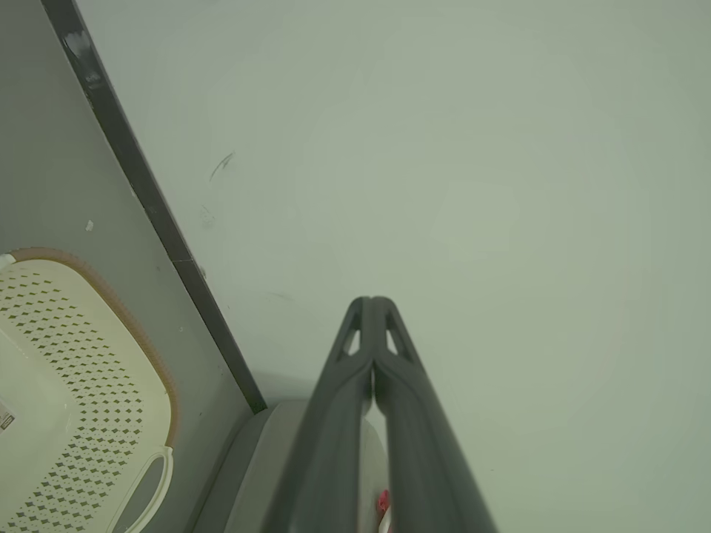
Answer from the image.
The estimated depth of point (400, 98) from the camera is 47 cm.
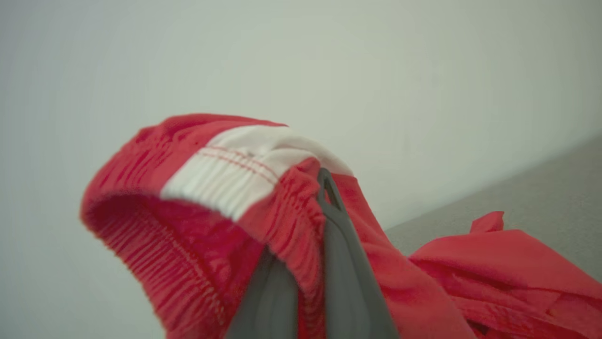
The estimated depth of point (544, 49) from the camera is 40 cm.
